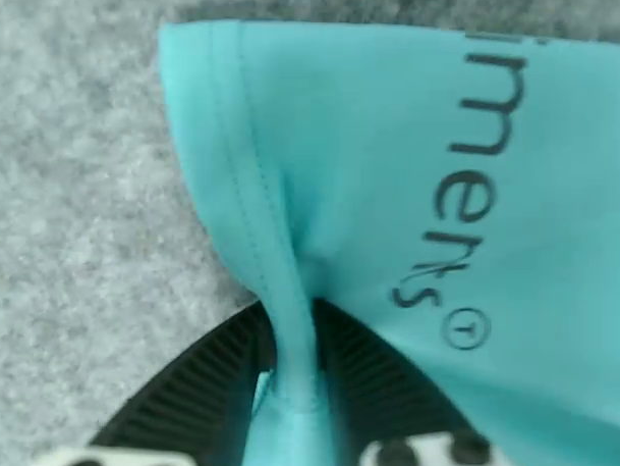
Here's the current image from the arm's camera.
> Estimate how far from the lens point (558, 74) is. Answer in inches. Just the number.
3.9
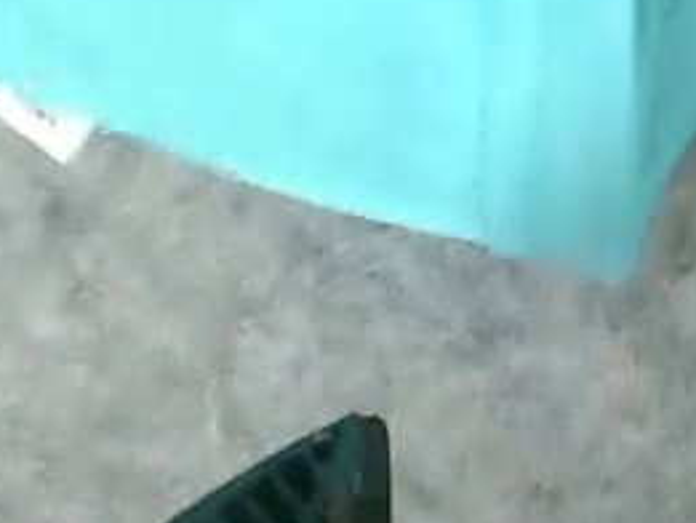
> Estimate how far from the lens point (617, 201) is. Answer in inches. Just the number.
6.5
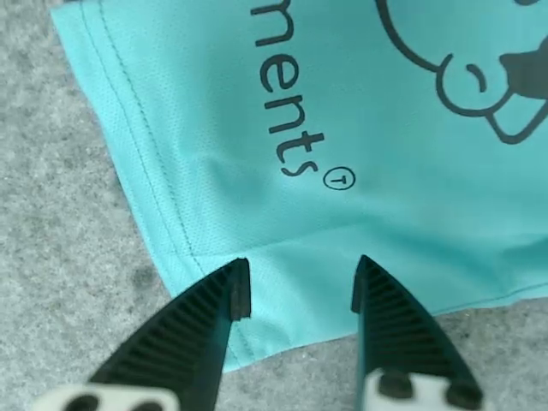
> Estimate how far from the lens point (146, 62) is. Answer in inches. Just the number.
5.3
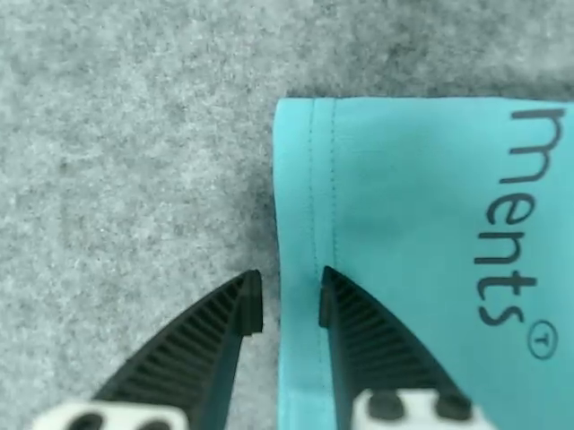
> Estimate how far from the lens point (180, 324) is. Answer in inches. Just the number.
3.9
